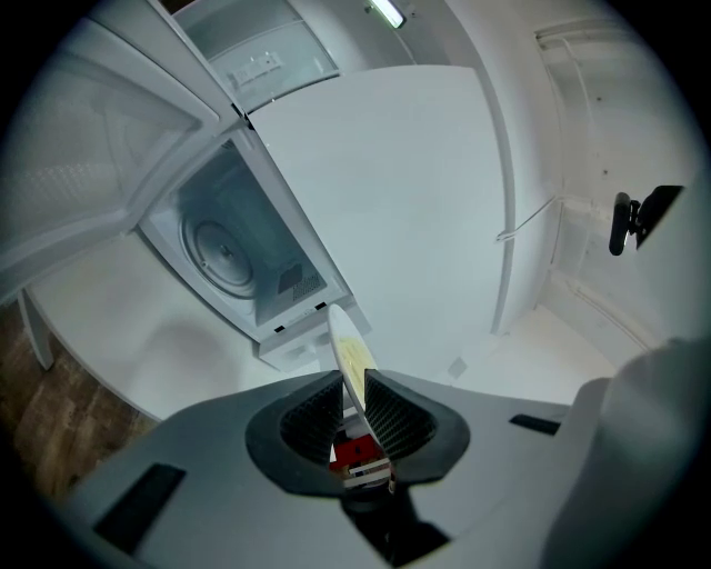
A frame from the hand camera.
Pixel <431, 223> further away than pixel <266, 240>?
yes
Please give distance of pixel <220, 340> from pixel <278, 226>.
0.365 m
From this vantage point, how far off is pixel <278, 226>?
0.483 m
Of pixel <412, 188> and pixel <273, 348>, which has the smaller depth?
pixel <273, 348>
